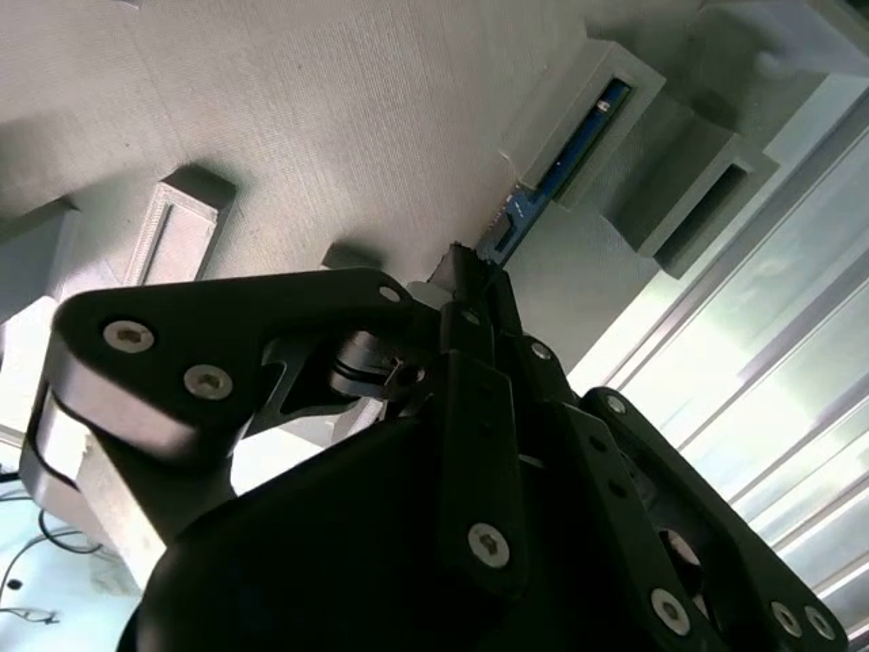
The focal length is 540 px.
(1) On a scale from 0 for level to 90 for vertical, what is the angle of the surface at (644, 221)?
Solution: 90°.
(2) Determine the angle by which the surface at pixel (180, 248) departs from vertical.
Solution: 89°.
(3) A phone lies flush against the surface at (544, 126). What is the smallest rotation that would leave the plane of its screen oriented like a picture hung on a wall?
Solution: 2°.
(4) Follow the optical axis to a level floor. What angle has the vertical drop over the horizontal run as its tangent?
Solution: 58°.
